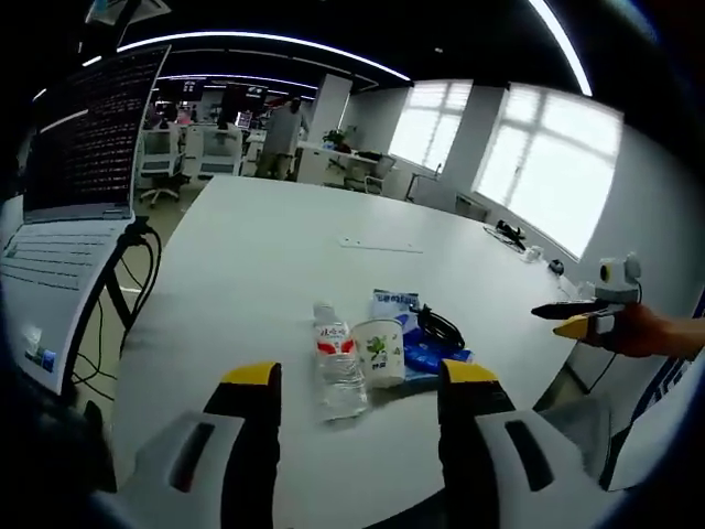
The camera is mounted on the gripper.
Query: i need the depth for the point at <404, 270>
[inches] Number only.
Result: 24.1
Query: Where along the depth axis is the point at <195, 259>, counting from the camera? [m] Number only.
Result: 0.398
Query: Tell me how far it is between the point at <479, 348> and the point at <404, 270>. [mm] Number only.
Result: 283
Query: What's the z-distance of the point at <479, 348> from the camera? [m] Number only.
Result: 0.419
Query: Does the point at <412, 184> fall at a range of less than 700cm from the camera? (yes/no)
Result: yes
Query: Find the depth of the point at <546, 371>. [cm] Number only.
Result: 39.1
